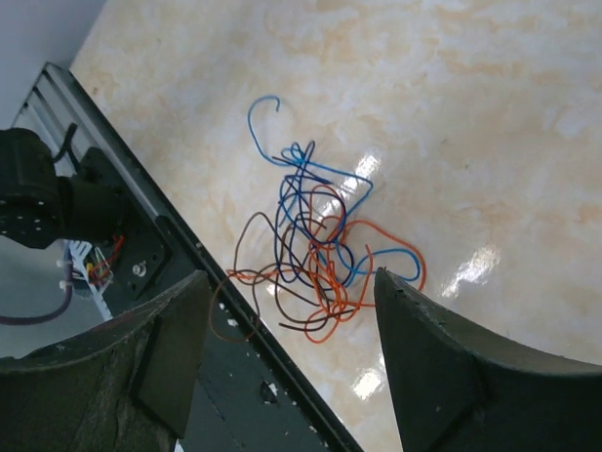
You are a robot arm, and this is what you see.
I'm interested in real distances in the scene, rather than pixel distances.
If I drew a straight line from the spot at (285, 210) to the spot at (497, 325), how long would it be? ~176 mm
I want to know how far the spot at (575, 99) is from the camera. Around 228 mm.
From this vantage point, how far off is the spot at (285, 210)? The depth is 320 mm.
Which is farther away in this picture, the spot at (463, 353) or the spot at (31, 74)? The spot at (31, 74) is the more distant one.
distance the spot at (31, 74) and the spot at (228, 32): Roughly 369 mm.
